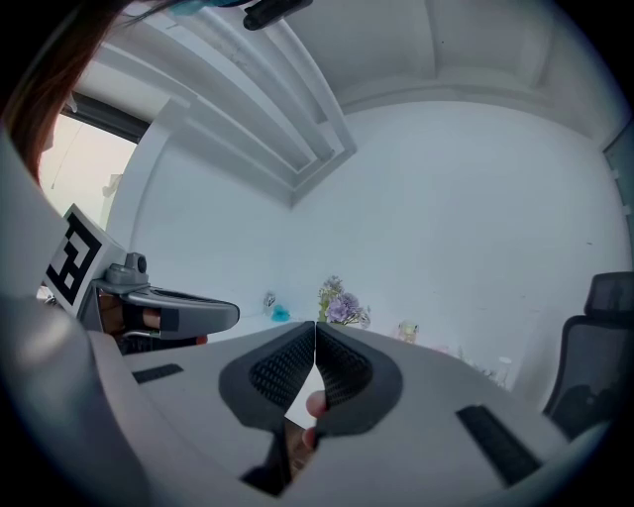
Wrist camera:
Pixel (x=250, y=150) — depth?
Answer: Roughly 836 mm.
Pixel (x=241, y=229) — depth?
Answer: Roughly 833 mm.
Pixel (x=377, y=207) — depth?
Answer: Roughly 843 mm.
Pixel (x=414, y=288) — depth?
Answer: Roughly 678 mm.
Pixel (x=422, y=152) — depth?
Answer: Roughly 738 mm.
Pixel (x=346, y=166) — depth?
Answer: Roughly 999 mm.
